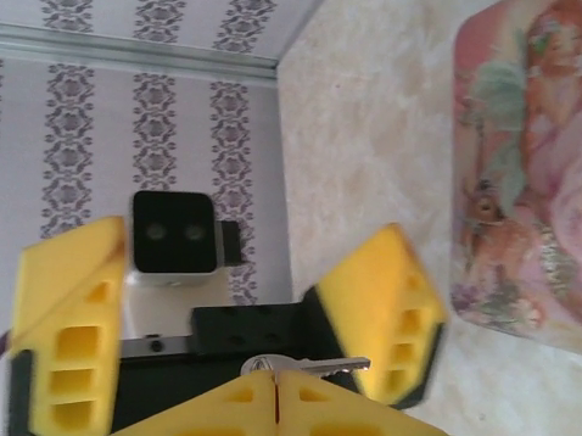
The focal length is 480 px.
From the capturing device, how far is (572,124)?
222 millimetres

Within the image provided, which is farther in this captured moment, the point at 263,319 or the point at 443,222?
the point at 443,222

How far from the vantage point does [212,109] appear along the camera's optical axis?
0.850 m

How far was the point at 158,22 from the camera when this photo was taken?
0.748 meters

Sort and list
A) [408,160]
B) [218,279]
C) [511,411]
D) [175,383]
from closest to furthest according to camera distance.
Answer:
[175,383], [218,279], [511,411], [408,160]

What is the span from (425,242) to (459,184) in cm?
17.1

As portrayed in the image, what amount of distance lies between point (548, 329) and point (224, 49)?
738 millimetres

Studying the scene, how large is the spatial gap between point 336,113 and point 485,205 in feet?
1.244

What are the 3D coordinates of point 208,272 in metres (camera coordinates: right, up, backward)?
(-0.038, -0.025, -0.222)

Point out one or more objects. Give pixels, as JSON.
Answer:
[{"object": "key", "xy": [309, 367]}]

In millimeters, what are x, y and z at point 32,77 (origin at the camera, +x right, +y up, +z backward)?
(-414, 225, -743)

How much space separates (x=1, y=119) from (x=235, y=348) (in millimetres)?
703

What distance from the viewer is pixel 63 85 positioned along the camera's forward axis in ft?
2.493

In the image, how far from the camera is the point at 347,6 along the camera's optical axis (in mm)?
598

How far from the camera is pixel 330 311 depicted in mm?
193

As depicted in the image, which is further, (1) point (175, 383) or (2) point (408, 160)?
(2) point (408, 160)

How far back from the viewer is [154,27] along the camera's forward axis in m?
0.760

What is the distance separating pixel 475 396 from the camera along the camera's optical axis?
392 mm
